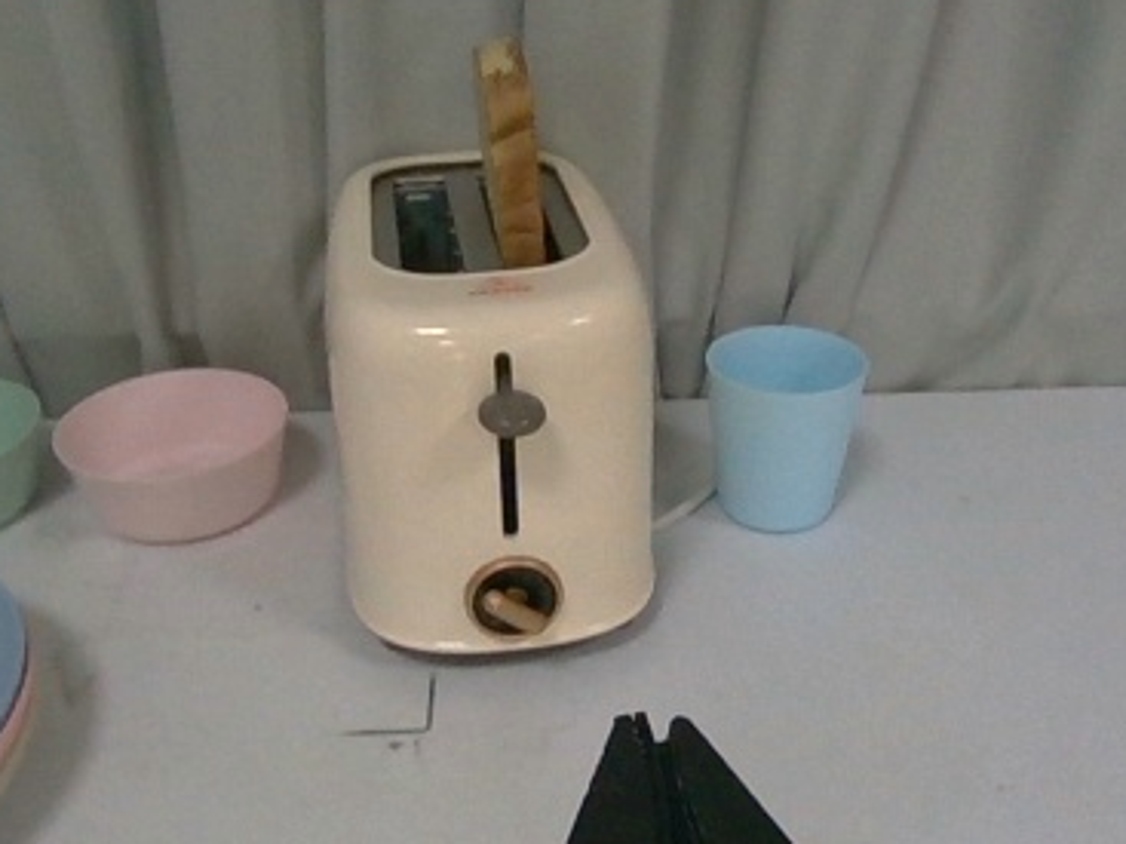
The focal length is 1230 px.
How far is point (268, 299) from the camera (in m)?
0.661
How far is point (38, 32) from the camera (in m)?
0.584
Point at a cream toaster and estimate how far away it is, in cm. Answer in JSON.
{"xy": [492, 388], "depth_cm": 45.2}
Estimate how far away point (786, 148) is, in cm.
61.7
